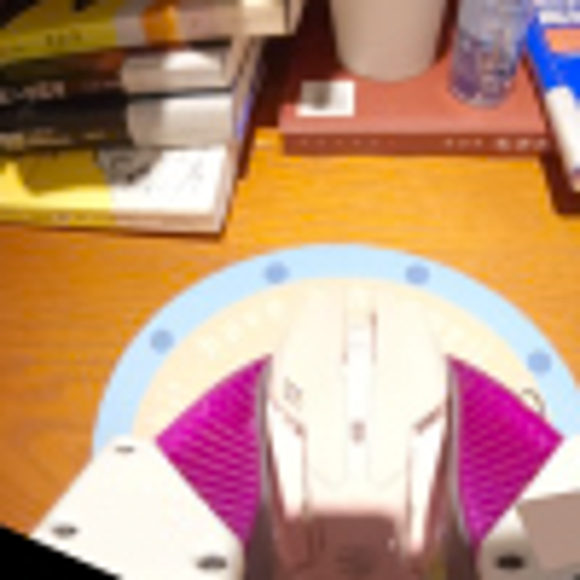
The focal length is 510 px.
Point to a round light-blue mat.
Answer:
(339, 281)

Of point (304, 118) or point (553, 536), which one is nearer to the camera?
point (553, 536)

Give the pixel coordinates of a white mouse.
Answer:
(350, 449)

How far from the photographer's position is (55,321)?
10.14 inches

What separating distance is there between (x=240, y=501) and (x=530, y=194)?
0.795ft

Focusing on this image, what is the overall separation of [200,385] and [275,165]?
5.51 inches

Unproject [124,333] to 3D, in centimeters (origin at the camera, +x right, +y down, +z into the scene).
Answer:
(-8.4, 2.5, 25.1)

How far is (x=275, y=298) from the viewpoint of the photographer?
0.250 meters

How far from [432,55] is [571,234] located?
0.141 meters

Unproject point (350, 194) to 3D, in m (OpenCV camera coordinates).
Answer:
(0.034, -0.053, 0.279)

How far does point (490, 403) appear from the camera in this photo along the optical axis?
0.401 ft

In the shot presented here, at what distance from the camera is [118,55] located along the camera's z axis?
0.250m

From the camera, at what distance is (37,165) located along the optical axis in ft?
0.932

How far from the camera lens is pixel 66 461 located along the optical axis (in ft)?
0.714

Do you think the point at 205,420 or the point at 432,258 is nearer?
the point at 205,420

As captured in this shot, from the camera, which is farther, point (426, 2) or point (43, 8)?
point (43, 8)

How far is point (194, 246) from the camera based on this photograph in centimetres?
27.3

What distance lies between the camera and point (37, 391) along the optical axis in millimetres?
238

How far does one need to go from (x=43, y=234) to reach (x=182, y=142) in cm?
11.1
